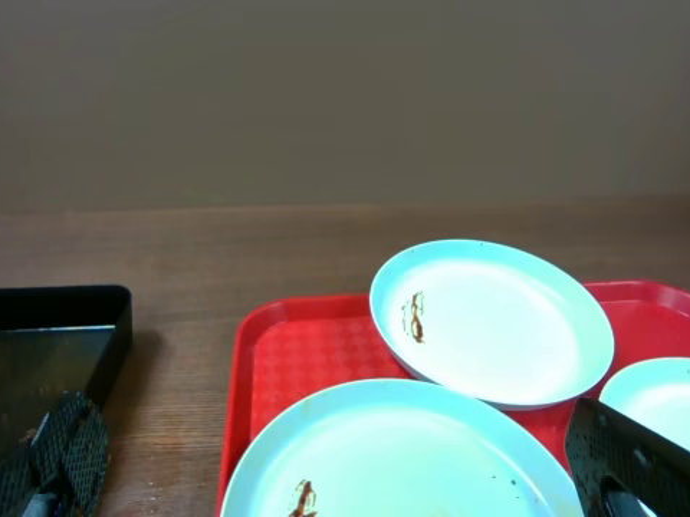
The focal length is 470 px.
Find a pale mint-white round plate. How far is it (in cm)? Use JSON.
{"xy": [387, 445], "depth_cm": 27.9}
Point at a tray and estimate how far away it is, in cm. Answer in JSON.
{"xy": [311, 346], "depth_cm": 36.9}
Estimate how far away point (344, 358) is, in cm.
35.8
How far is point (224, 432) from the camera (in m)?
0.296
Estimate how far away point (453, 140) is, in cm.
60.1
